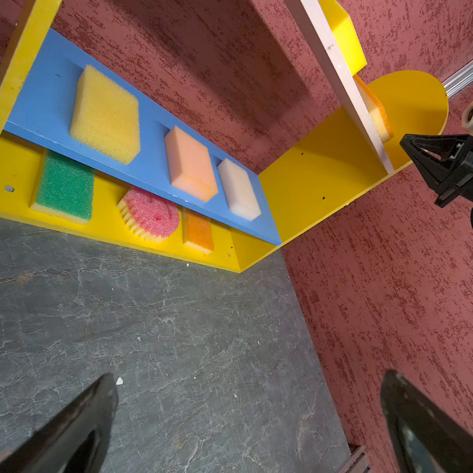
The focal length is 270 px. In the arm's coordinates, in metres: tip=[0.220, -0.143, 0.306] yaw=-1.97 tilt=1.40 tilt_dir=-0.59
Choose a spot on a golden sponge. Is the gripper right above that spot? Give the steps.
Golden sponge: at (106, 110)
Where the gripper would land: left of the image
Gap right in the image ≈ -0.108 m, ignoring height (the point only appears right of the landing spot because of the viewpoint)
Gap up in the image ≈ 0.296 m
Image right, in the arm's axes = (cos(yaw), sin(yaw)) = (cos(-1.97), sin(-1.97)) = (-0.389, -0.921)
Image up, in the arm's axes = (-sin(yaw), cos(yaw)) = (0.921, -0.389)
Move = gap right × image right + gap up × image up = -0.108 × (-0.389, -0.921) + 0.296 × (0.921, -0.389) = (0.315, -0.016) m
New position = tip + move = (0.220, -0.143) + (0.315, -0.016) = (0.535, -0.159) m
Length of the move = √(0.315² + (-0.016)²) = 0.315 m
Lined up (within 0.02 m)? 0.315 ≥ 0.02, so no
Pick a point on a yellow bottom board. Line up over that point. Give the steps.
Yellow bottom board: at (3, 194)
Where the gripper would land: left of the image
Gap right in the image ≈ -0.142 m, ignoring height (the point only appears right of the landing spot because of the viewpoint)
Gap up in the image ≈ 0.251 m
Image right, in the arm's axes = (cos(yaw), sin(yaw)) = (cos(-1.97), sin(-1.97)) = (-0.389, -0.921)
Image up, in the arm's axes = (-sin(yaw), cos(yaw)) = (0.921, -0.389)
Move = gap right × image right + gap up × image up = -0.142 × (-0.389, -0.921) + 0.251 × (0.921, -0.389) = (0.286, 0.033) m
New position = tip + move = (0.220, -0.143) + (0.286, 0.033) = (0.506, -0.110) m
Length of the move = √(0.286² + 0.033²) = 0.288 m
Lined up before moving (within 0.02 m)? 0.288 ≥ 0.02, so no
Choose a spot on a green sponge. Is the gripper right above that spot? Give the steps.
Green sponge: at (64, 192)
Where the gripper would land: left of the image
Gap right in the image ≈ -0.093 m, ignoring height (the point only appears right of the landing spot because of the viewpoint)
Gap up in the image ≈ 0.287 m
Image right, in the arm's axes = (cos(yaw), sin(yaw)) = (cos(-1.97), sin(-1.97)) = (-0.389, -0.921)
Image up, in the arm's axes = (-sin(yaw), cos(yaw)) = (0.921, -0.389)
Move = gap right × image right + gap up × image up = -0.093 × (-0.389, -0.921) + 0.287 × (0.921, -0.389) = (0.301, -0.026) m
New position = tip + move = (0.220, -0.143) + (0.301, -0.026) = (0.521, -0.169) m
Length of the move = √(0.301² + (-0.026)²) = 0.302 m
Lined up (within 0.02 m)? 0.302 ≥ 0.02, so no
